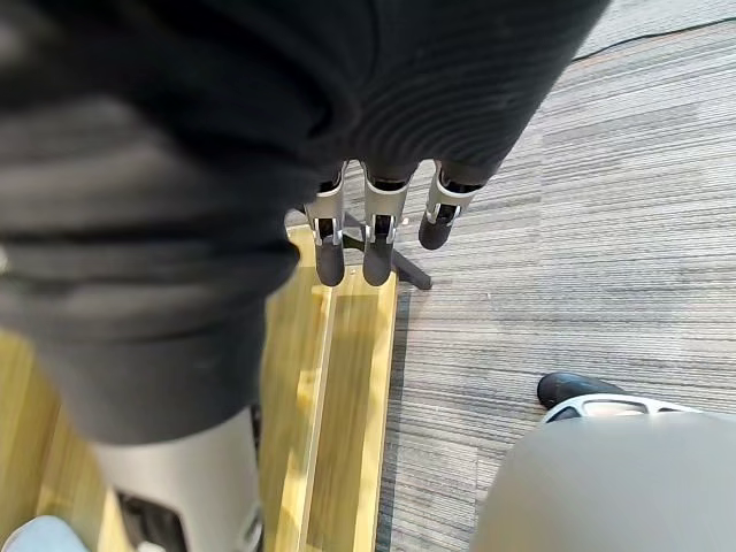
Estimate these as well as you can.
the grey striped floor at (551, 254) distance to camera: 52.8 cm
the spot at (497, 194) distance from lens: 59.5 cm
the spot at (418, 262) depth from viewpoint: 64.8 cm
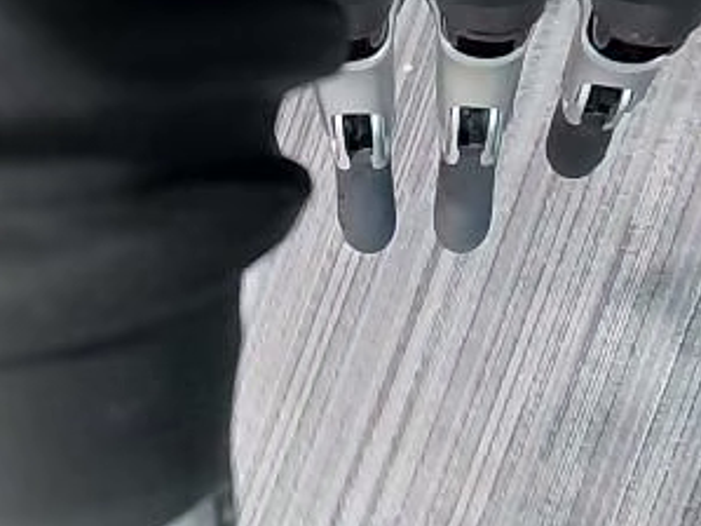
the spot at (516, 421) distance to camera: 56.2 cm
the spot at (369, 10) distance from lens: 8.4 cm
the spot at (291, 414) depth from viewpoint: 66.8 cm
